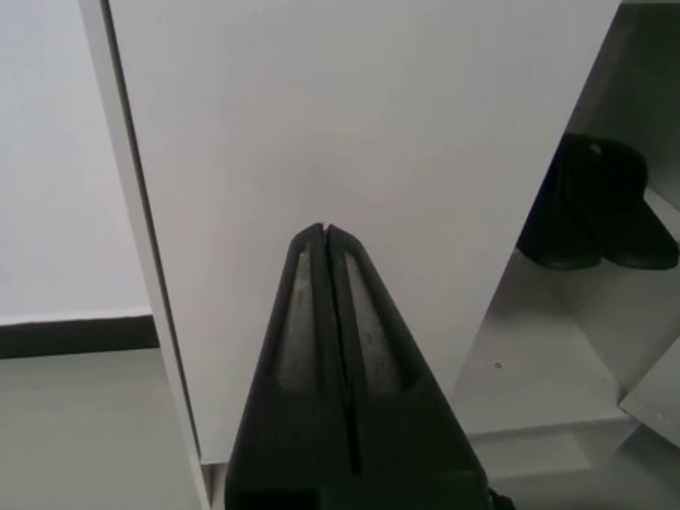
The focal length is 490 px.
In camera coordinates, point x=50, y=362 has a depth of 668 mm.
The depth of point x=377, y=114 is 240 mm.
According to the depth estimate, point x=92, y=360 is 679 mm from the camera.
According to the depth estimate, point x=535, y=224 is 433 mm from the camera.
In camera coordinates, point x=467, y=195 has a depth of 290 mm.
